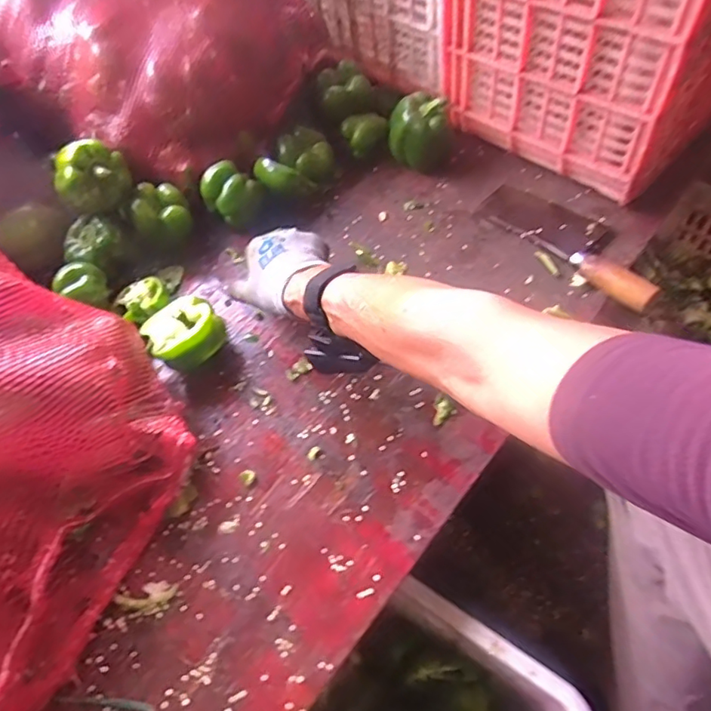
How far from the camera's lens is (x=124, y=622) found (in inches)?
19.16

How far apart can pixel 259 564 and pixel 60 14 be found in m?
0.76

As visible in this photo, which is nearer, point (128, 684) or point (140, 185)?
point (128, 684)

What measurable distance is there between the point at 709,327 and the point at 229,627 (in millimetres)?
715

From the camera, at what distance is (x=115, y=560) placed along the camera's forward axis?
0.51 meters

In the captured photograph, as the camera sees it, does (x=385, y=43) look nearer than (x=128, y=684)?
No

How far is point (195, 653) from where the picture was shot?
1.540ft

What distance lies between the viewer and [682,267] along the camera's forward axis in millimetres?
846

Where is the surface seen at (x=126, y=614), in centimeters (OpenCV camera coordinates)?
(-20.3, 22.9, 49.0)

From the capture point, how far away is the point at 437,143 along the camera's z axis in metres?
0.73

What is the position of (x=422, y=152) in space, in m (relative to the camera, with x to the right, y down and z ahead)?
(0.090, -0.275, 0.747)

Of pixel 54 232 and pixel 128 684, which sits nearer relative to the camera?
pixel 128 684

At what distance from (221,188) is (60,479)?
400 millimetres

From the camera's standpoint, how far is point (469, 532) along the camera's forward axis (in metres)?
0.84

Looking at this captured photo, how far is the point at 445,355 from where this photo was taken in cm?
36.3

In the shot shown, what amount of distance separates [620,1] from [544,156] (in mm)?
191

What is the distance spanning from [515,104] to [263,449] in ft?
1.74

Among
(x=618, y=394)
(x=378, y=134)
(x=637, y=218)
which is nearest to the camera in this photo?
(x=618, y=394)

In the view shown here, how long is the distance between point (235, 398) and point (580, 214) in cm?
48.5

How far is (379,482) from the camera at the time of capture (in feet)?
1.77

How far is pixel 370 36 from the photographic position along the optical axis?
0.83m

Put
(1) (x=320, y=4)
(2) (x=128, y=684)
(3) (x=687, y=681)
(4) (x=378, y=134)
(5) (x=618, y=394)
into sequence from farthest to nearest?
(1) (x=320, y=4), (4) (x=378, y=134), (3) (x=687, y=681), (2) (x=128, y=684), (5) (x=618, y=394)

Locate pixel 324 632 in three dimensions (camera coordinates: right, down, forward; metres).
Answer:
(-0.026, 0.237, 0.473)
